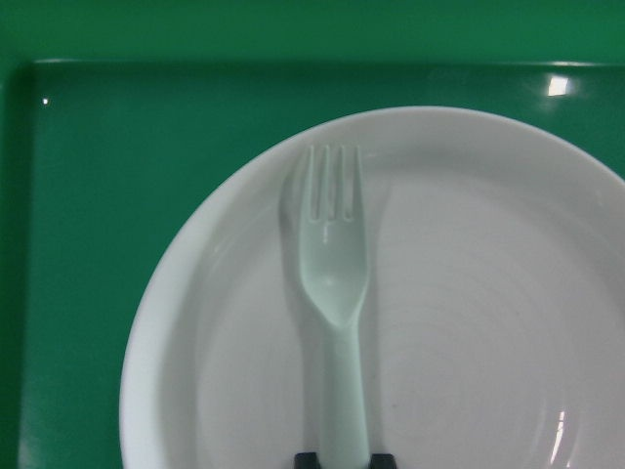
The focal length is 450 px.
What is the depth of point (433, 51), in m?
0.15
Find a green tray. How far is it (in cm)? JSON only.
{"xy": [135, 105], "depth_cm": 16.2}
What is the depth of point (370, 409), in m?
0.14
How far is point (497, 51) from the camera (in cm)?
15.4
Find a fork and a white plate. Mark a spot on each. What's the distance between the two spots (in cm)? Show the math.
Fork: at (333, 239), depth ≈ 14.7 cm
White plate: at (493, 329), depth ≈ 14.8 cm
Difference across the image ≈ 6.0 cm
Depth difference = 14.8 - 14.7 = 0.1 cm
Distance = sqrt(difference across the image^2 + depth difference^2) = sqrt(6.0^2 + 0.1^2) = 6.0 cm
